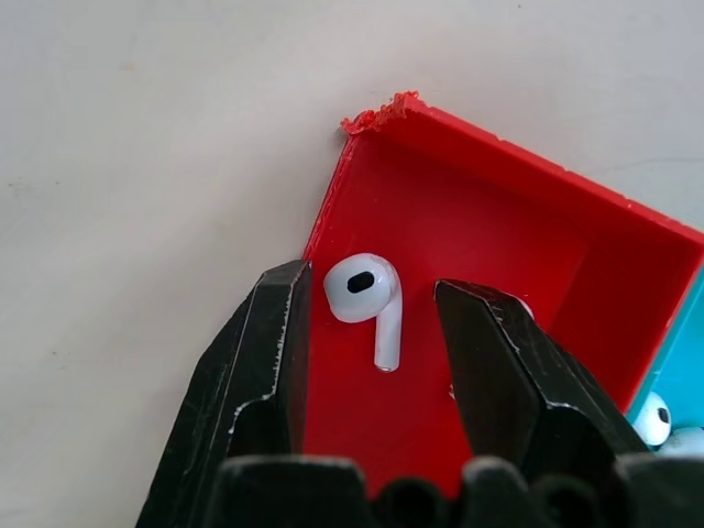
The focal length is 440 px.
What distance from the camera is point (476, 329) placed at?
0.283 feet

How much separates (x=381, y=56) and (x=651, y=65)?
0.227 feet

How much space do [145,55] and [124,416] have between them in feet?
0.279

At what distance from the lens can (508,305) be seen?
8.4cm

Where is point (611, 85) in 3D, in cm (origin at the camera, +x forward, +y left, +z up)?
(10.7, -6.6, 4.4)

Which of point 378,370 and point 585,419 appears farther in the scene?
point 378,370

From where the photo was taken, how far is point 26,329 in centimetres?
10.1

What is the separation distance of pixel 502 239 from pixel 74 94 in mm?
103

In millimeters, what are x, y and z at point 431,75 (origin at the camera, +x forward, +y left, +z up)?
(101, -20, 44)

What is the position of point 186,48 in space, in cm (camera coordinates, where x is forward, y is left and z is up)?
(9.5, 3.5, 4.7)

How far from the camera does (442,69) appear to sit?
0.101m

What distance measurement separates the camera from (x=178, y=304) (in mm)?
104

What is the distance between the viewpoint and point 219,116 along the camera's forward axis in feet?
0.321

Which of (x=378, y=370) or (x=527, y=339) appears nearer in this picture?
(x=527, y=339)

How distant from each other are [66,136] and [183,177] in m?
0.026

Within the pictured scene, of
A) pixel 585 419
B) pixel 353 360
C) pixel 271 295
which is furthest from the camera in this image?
pixel 353 360

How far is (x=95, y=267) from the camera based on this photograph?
0.100 meters

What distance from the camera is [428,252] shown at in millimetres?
106

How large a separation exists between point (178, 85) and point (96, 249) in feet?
0.137

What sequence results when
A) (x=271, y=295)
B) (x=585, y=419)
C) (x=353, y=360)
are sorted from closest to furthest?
(x=585, y=419) → (x=271, y=295) → (x=353, y=360)

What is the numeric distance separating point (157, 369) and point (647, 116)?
0.138 meters

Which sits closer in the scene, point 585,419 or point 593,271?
point 585,419

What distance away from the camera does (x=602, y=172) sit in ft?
0.363
